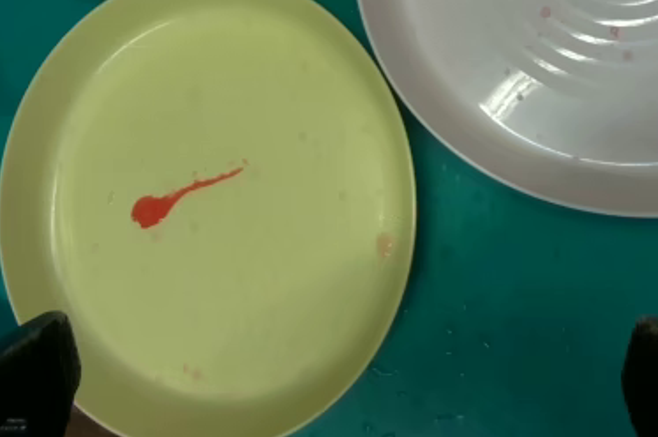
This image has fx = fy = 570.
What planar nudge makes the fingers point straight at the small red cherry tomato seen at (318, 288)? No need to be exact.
Not in the image.

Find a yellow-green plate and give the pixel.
(203, 201)

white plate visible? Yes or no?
Yes.

